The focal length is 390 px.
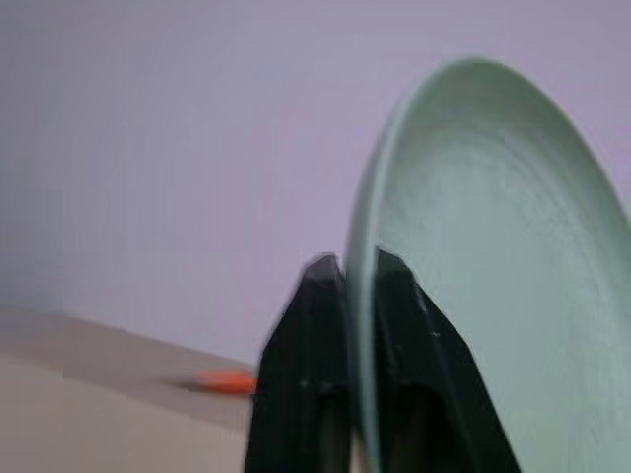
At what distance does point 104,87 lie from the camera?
31.66 inches

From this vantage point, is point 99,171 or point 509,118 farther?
point 99,171

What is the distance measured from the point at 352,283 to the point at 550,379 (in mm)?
129

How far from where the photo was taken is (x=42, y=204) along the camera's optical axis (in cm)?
86.0

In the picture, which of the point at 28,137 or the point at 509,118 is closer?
the point at 509,118

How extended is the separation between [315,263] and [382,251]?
0.044 feet

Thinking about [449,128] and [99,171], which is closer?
[449,128]

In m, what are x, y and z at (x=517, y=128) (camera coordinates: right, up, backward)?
(0.081, 0.042, -0.151)

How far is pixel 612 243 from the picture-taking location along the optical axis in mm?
186

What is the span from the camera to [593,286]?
18.1 cm

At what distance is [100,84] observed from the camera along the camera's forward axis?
2.642 feet

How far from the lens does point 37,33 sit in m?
0.828

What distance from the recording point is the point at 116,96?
0.799m

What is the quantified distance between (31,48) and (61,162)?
25.5 centimetres

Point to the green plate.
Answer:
[493,266]

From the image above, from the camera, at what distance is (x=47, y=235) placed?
864 millimetres

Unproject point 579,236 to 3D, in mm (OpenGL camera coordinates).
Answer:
(125, 1, -180)

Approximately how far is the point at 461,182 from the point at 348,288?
84 millimetres
